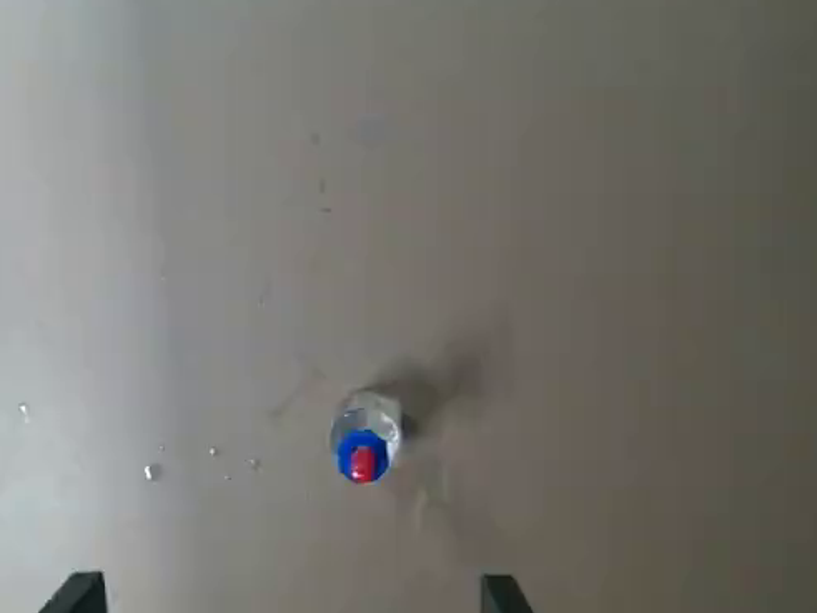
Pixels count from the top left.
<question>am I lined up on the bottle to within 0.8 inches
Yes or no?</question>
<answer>no</answer>
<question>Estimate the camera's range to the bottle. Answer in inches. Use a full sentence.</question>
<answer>The camera sees the bottle at a depth of 17.0 inches.</answer>
